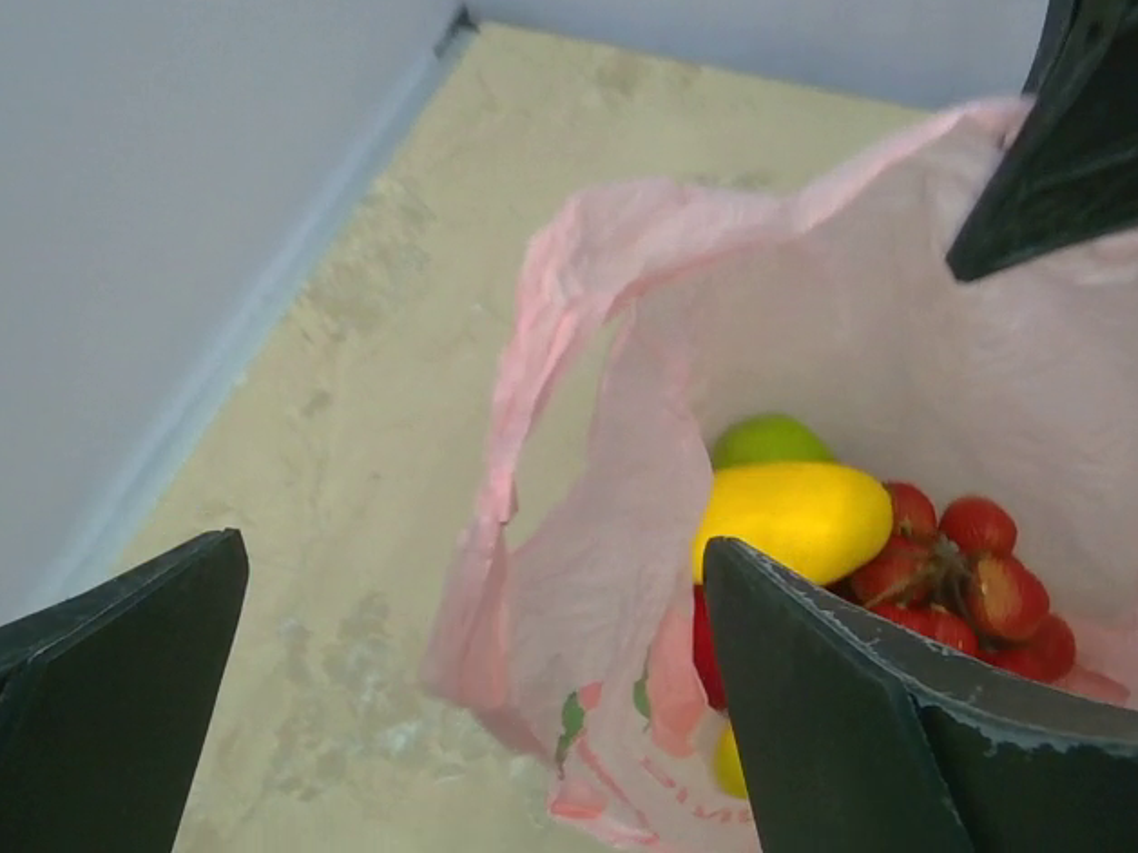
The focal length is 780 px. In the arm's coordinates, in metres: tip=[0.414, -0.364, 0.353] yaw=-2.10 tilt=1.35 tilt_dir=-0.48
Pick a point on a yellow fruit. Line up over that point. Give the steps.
Yellow fruit: at (792, 520)
Spot straight below the gripper: (603, 749)
Gap right in the picture ≈ 0.103 m
Gap up in the picture ≈ 0.088 m
Picture right, in the arm's axes = (cos(yaw), sin(yaw)) = (cos(-2.10), sin(-2.10)) = (-0.505, -0.863)
Picture up, in the arm's axes = (-sin(yaw), cos(yaw)) = (0.863, -0.505)
Move = gap right · picture right + gap up · picture up = 0.103 · (-0.505, -0.863) + 0.088 · (0.863, -0.505) = (0.024, -0.133) m
Target = tip + move = (0.414, -0.364) + (0.024, -0.133) = (0.438, -0.497) m
Length of the move = √(0.024² + (-0.133)²) = 0.135 m
Already lined up (within 0.02 m)? 0.135 ≥ 0.02, so no
